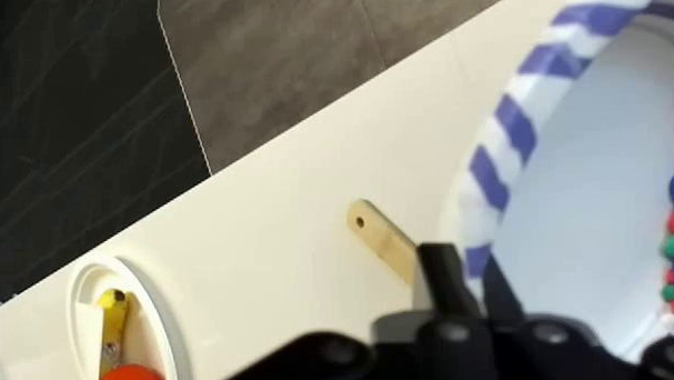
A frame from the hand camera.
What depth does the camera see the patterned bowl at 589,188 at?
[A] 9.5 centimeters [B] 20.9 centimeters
[B] 20.9 centimeters
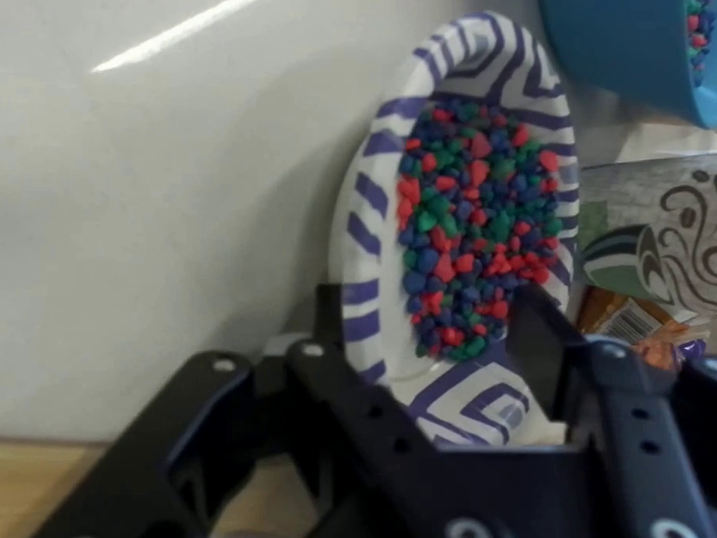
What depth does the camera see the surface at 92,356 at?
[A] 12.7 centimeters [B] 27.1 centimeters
[A] 12.7 centimeters
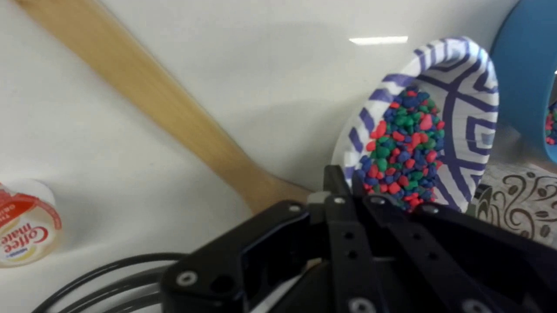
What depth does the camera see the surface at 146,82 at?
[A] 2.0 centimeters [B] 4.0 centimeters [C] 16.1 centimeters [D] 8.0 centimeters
[C] 16.1 centimeters
